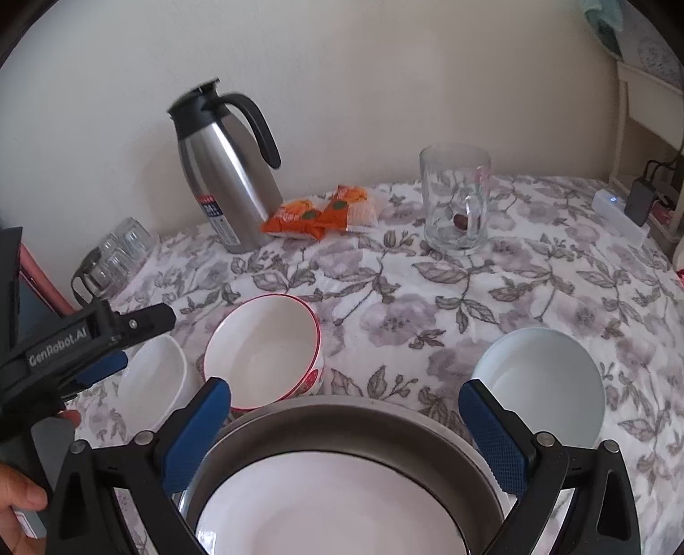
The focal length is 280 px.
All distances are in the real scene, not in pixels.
Between pixel (x=136, y=157) and pixel (x=263, y=428), the distance is 65 centimetres.
Pixel (x=271, y=230) sits 40 centimetres from the camera.
The range from the camera to pixel (x=167, y=191) is 53 centimetres.
Pixel (x=196, y=311) and pixel (x=136, y=157) differ in depth, and the closer of them is pixel (x=196, y=311).
The z-distance from the camera to pixel (x=374, y=192) is 40 centimetres.
